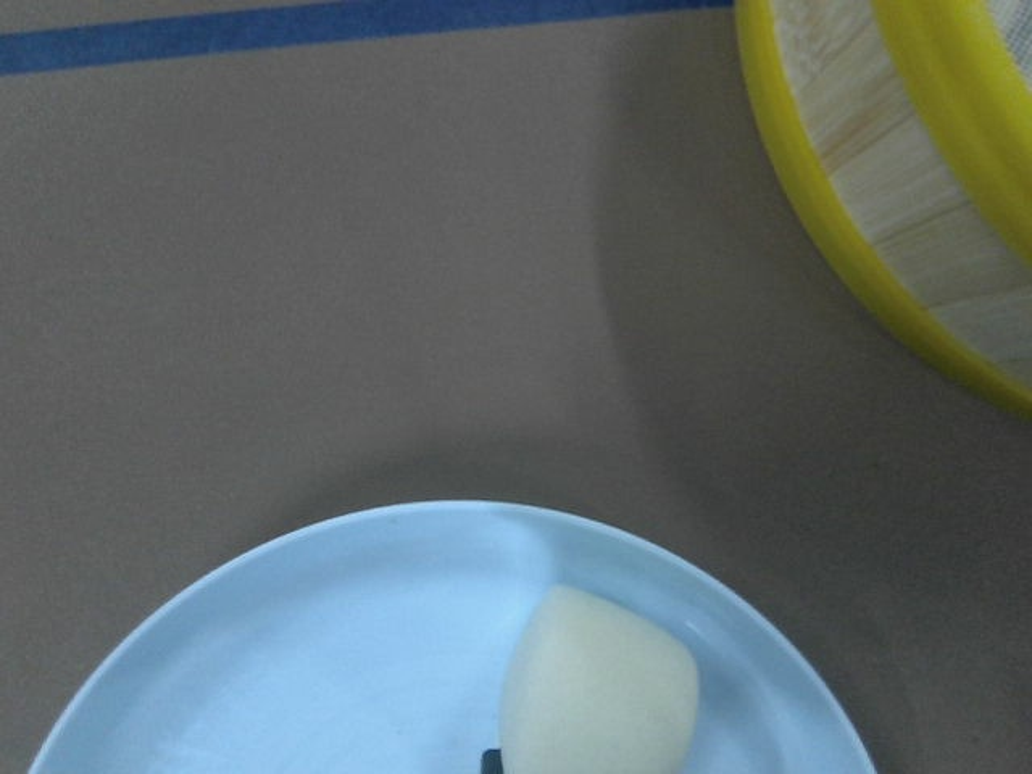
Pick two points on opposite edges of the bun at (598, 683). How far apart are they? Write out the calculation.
Real size ≈ 3.5 cm
Edge pixels: (507, 678), (698, 690)
Size in pixels = √((698 - 507)² + (690 - 678)²) = 191 px
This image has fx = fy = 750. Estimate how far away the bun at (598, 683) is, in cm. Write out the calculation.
Distance from the camera = focal length × real size / size in pixels = 750 × 3.5 / 191 = 13.7 cm
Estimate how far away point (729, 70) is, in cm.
17.7
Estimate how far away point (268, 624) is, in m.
0.16
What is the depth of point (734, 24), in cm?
17.7
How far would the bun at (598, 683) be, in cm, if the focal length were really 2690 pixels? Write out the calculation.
Distance from the camera = focal length × real size / size in pixels = 2690 × 3.5 / 191 = 49.3 cm
